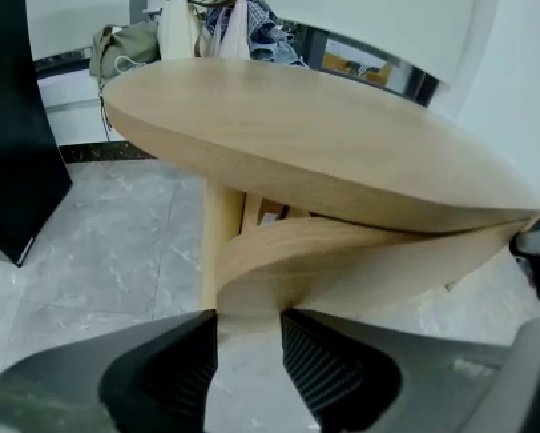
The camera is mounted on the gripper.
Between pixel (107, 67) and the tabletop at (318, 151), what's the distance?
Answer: roughly 83.6 centimetres
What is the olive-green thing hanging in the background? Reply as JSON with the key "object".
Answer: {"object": "bag"}
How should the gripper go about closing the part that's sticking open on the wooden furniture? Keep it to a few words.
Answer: Push its curved front gently inward
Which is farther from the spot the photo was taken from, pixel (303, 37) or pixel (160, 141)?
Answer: pixel (303, 37)
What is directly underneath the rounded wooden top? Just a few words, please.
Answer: a curved-front wooden drawer
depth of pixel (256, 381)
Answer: roughly 34.9 centimetres
